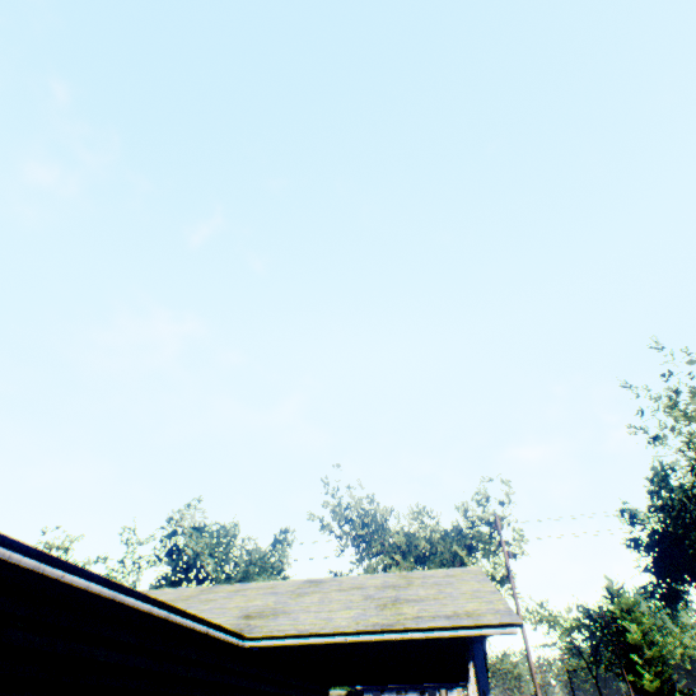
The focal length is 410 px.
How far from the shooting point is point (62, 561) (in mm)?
3567

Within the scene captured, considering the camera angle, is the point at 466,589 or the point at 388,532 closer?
the point at 466,589

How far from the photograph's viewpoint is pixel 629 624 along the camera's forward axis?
4949 centimetres

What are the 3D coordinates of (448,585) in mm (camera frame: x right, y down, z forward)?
(2324, 5459, 8994)

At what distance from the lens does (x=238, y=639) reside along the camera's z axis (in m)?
6.33

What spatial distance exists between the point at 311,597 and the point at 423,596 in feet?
8.83

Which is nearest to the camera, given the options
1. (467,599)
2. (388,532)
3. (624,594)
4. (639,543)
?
(467,599)

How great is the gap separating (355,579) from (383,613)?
15.0 ft

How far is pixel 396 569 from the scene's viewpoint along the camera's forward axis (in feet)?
101

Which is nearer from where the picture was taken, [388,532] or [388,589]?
[388,589]

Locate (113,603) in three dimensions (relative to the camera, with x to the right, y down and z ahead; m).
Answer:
(-2.46, 2.71, 4.28)

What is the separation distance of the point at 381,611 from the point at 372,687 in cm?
1020

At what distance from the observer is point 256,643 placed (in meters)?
6.43

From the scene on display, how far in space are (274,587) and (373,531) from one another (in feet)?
95.9

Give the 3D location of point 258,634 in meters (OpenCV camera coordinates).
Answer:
(-1.43, 4.68, 6.50)

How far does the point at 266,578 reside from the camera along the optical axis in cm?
6793

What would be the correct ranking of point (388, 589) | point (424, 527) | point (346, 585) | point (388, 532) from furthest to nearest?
point (424, 527) > point (388, 532) > point (346, 585) > point (388, 589)

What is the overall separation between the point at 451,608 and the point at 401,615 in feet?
2.94

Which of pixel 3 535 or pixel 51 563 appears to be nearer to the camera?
pixel 3 535

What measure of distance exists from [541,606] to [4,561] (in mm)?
90274

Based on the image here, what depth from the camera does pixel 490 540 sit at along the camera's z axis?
34440 mm

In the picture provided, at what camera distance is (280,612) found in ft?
26.0

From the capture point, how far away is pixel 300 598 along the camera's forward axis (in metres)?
9.17
